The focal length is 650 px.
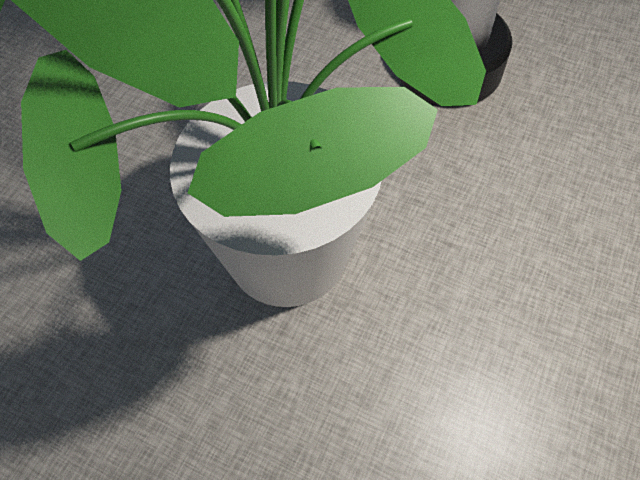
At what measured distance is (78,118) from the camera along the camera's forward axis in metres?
0.241

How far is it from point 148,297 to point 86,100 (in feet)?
0.535

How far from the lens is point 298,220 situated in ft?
0.985

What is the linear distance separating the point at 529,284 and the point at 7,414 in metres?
0.302

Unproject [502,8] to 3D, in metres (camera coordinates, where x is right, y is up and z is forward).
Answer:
(0.140, 0.178, 0.500)

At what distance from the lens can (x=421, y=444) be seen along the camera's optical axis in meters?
0.341

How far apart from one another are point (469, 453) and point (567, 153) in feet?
0.692

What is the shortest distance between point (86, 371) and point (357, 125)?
23.2 centimetres

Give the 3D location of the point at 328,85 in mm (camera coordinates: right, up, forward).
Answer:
(6, 110, 464)

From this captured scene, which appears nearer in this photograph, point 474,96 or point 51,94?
point 51,94

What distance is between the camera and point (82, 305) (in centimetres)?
38.3

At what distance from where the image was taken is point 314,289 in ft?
1.178

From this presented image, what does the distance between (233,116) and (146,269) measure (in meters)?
0.119

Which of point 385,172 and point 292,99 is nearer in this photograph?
point 385,172

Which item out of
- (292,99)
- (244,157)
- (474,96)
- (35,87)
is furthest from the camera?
(292,99)

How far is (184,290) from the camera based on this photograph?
38.6 cm

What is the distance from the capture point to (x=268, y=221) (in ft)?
0.985

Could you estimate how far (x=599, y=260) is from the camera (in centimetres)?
39.3

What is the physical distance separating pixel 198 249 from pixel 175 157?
3.68 inches

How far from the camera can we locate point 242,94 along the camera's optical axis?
1.109 feet

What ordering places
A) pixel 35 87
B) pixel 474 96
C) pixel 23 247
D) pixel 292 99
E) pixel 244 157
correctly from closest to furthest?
pixel 244 157 → pixel 35 87 → pixel 474 96 → pixel 292 99 → pixel 23 247

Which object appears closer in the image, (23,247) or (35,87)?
(35,87)

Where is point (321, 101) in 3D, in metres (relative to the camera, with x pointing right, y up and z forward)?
(0.001, 0.046, 0.217)
